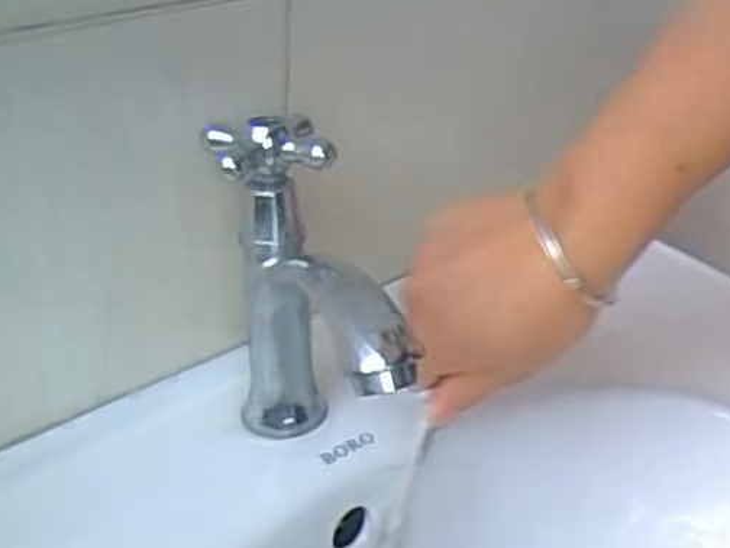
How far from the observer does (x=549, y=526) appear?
0.491 meters

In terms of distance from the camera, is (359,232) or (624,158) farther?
(359,232)

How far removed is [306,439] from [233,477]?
0.121 feet

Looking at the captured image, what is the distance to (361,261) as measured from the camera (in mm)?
551

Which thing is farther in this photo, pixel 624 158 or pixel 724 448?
pixel 724 448

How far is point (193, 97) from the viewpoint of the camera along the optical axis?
43.9cm

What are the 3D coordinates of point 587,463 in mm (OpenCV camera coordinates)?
(113, 96, 497)

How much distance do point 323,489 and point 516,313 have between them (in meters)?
0.121

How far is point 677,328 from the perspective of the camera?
22.11 inches

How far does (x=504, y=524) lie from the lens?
0.494 metres

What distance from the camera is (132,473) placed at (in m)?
0.432

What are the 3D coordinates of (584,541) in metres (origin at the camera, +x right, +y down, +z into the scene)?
(0.109, 0.132, 0.486)

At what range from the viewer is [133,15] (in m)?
0.397

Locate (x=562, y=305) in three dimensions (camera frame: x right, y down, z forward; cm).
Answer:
(7.6, 1.2, 38.0)

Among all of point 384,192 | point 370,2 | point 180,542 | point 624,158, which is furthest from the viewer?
point 384,192

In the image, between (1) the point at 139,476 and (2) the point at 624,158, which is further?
(1) the point at 139,476

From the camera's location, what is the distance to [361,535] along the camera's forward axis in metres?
0.448

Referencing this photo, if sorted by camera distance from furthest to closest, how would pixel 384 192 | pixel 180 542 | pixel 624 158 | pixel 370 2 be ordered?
pixel 384 192 → pixel 370 2 → pixel 180 542 → pixel 624 158

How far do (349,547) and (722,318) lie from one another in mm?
263

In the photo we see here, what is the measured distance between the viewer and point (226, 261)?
19.32 inches

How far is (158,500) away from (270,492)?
0.047 metres

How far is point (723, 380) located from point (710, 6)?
0.245 meters

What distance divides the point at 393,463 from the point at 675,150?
0.635 feet
